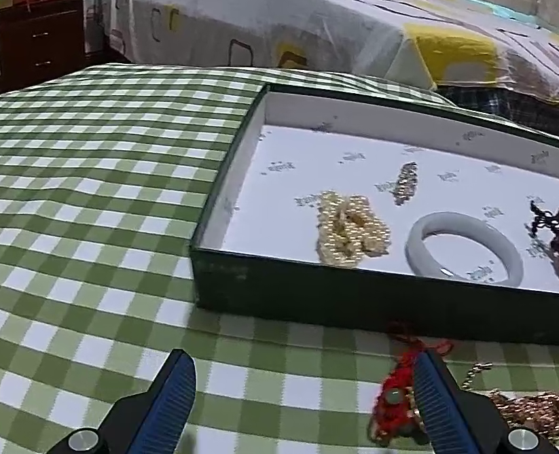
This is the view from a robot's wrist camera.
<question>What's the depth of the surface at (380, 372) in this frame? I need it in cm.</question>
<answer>16.0 cm.</answer>
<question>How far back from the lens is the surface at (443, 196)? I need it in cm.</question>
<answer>27.2 cm.</answer>
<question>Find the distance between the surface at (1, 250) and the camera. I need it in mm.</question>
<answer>197 mm.</answer>
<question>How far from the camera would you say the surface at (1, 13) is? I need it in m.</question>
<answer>1.410 m.</answer>
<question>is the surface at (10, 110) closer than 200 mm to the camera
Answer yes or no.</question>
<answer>No.</answer>
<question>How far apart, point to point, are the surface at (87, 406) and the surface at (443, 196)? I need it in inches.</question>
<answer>9.7 in.</answer>
